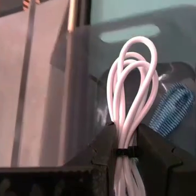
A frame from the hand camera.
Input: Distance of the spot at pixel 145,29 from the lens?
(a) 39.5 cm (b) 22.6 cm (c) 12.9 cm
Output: b
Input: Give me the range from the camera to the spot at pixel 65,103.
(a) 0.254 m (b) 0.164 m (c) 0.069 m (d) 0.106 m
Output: a
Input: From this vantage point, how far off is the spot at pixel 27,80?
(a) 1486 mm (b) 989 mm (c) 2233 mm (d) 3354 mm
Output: a
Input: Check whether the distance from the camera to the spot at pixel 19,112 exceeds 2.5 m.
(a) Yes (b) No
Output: b
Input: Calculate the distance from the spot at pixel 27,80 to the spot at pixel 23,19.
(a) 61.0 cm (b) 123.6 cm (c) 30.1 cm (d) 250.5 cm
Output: a
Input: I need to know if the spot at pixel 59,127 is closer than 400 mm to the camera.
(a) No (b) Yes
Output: b
